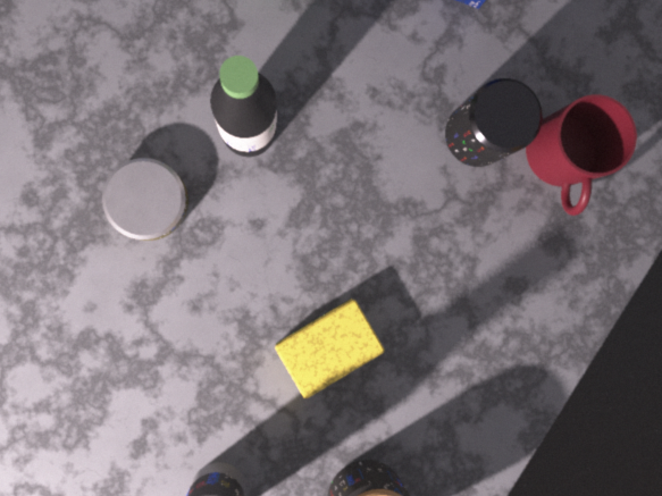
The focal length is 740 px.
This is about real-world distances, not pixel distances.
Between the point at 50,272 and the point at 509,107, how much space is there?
50.6 cm

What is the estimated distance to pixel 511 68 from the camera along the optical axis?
2.740ft

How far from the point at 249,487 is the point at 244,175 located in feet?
1.111

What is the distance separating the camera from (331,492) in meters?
0.780

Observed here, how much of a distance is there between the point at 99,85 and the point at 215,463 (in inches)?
16.75

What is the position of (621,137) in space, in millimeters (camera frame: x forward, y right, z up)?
(773, 306, 116)

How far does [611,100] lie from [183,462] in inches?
23.06

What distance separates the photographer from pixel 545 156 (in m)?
0.781

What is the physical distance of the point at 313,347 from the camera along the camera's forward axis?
2.538 ft

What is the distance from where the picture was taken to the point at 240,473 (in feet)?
2.599

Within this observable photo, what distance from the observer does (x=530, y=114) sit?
0.722 meters

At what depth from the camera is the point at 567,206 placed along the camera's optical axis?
796 millimetres

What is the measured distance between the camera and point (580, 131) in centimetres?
83.5

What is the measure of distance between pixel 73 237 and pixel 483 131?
443mm

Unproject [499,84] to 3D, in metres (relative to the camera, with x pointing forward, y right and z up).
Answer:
(0.720, 0.164, 0.160)

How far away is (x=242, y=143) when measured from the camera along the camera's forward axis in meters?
0.723

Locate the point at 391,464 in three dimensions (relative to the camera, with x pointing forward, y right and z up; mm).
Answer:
(812, 66, -239)
